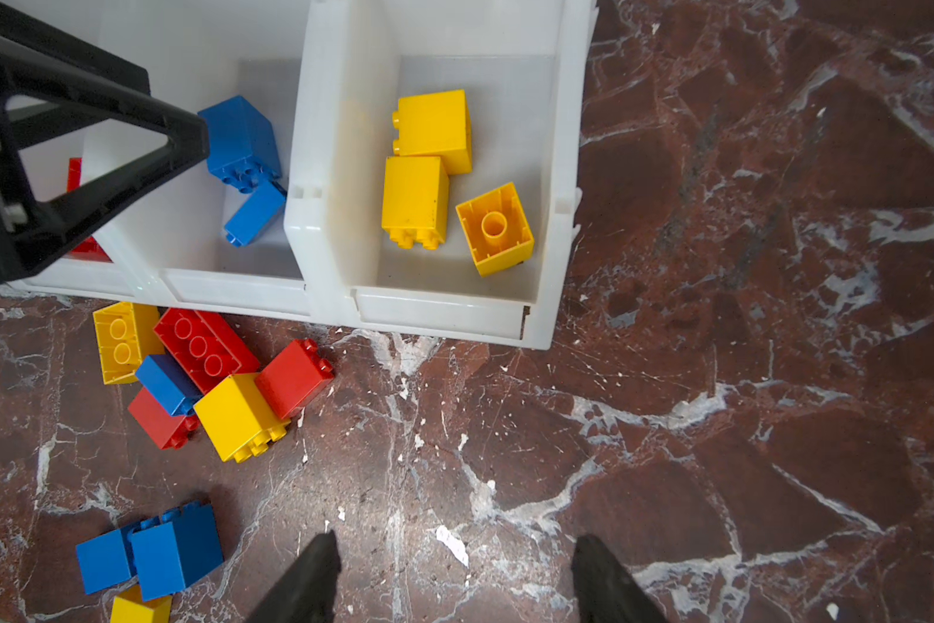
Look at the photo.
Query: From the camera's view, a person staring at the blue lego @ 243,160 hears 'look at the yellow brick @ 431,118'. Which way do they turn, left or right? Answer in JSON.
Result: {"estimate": "right"}
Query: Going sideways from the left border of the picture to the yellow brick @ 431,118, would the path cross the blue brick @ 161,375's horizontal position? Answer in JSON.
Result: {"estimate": "yes"}
